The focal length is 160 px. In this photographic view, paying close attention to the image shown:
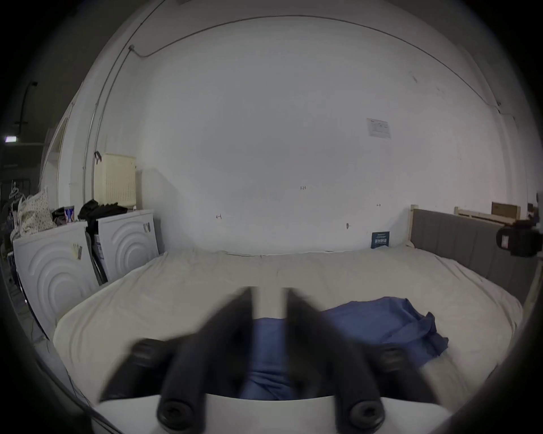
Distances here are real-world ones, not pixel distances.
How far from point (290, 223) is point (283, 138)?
637 millimetres

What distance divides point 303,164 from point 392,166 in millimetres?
758

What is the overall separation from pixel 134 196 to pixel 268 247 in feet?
4.31

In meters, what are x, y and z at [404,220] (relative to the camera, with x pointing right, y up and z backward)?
(1.142, -0.025, -1.075)

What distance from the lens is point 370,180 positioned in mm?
1072

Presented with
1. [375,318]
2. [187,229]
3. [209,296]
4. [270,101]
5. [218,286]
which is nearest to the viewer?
[375,318]

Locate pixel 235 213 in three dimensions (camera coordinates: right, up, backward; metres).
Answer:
(-0.275, 0.033, -1.199)

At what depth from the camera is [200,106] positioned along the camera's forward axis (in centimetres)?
110.2

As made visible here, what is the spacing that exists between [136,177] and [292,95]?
1689mm

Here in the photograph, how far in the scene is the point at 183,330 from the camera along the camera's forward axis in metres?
0.38

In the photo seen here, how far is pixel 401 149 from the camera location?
1.00 meters

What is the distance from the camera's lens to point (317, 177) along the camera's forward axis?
111.1cm

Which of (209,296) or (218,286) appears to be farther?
(218,286)

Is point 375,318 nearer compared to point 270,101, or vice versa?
point 375,318

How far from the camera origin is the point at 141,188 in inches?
49.81

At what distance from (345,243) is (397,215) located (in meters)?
0.53

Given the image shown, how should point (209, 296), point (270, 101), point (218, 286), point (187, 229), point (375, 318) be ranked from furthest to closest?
point (187, 229), point (270, 101), point (218, 286), point (209, 296), point (375, 318)

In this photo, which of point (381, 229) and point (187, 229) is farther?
point (187, 229)

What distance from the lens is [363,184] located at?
3.551 feet

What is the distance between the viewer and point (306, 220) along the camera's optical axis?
3.798ft

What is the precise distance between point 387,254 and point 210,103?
5.967ft

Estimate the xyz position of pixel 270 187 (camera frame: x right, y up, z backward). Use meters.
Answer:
(-0.007, 0.218, -1.151)

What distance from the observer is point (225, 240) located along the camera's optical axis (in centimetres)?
123.3
